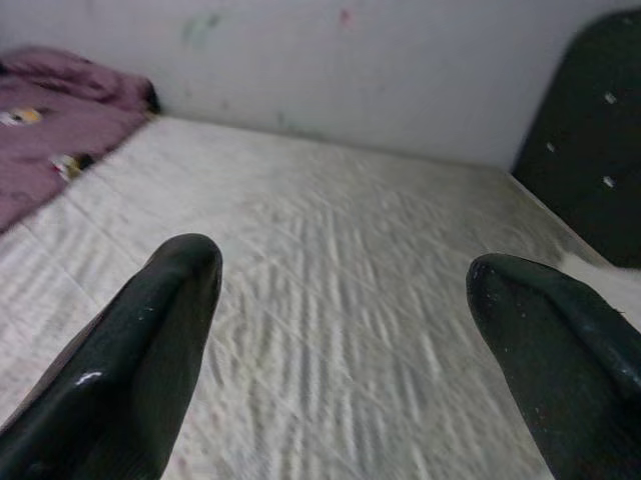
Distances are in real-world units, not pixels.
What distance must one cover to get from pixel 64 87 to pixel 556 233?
1438 mm

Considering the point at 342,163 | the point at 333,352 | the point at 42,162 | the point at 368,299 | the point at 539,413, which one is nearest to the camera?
the point at 539,413

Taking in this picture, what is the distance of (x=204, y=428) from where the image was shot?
0.463m

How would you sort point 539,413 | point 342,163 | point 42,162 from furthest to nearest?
1. point 342,163
2. point 42,162
3. point 539,413

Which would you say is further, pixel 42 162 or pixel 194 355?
pixel 42 162

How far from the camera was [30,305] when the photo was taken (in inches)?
22.43

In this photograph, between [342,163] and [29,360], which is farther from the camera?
[342,163]

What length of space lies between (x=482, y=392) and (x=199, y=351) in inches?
23.05

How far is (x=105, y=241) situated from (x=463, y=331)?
640mm

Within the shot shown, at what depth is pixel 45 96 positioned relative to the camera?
113.1 cm

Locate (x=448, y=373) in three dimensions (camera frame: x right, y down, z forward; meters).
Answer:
(0.184, 0.198, 0.601)

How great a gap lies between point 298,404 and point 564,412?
48.0cm

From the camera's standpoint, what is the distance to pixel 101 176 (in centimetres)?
90.1

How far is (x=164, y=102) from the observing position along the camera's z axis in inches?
50.86

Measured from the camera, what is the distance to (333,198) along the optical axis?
1012 millimetres

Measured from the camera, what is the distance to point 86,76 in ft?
3.818

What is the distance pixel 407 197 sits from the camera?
1.103m

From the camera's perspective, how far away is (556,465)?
7.2 cm

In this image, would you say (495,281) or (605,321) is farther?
(495,281)

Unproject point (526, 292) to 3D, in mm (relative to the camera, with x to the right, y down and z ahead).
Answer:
(40, 11, 81)

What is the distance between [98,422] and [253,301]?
1.996 feet

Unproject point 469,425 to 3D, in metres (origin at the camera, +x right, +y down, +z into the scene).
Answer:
(0.189, 0.243, 0.529)

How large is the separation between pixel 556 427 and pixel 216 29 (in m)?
1.349
